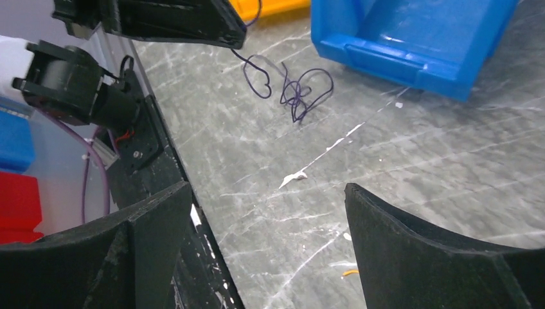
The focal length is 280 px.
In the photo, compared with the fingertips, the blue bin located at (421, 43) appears higher.
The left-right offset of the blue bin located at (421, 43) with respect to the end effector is 15.6 centimetres right.
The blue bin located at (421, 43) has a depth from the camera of 29.0 centimetres.
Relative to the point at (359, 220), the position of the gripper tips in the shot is higher.
